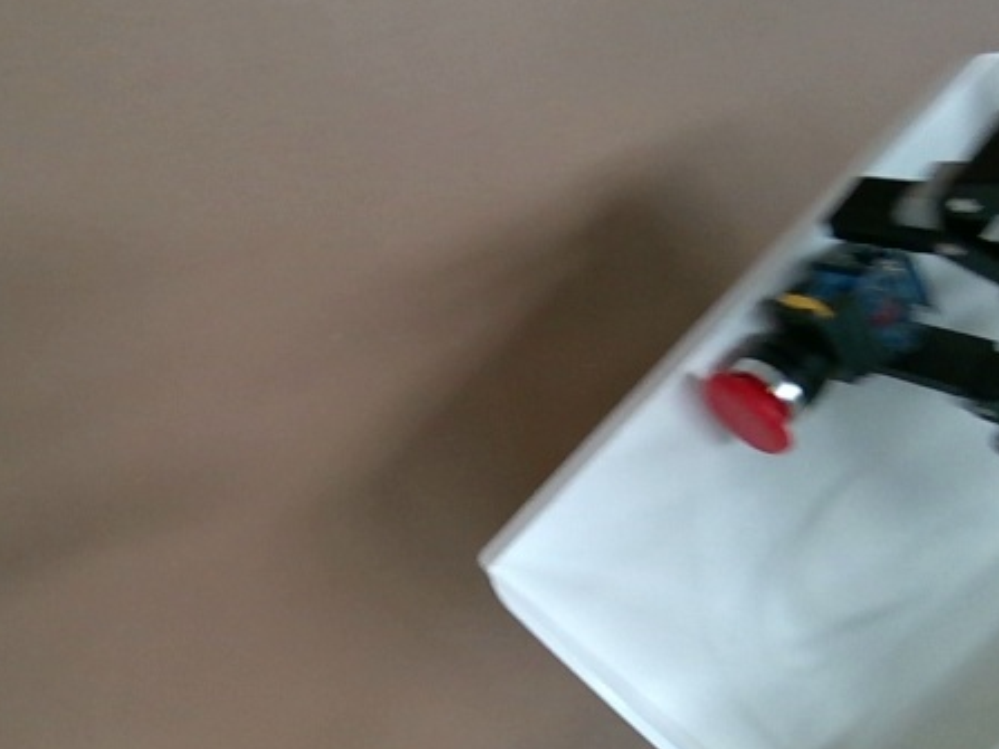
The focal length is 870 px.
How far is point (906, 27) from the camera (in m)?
0.430
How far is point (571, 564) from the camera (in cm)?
32.9
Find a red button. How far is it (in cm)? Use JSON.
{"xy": [747, 408], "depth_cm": 29.2}
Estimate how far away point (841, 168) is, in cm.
45.4
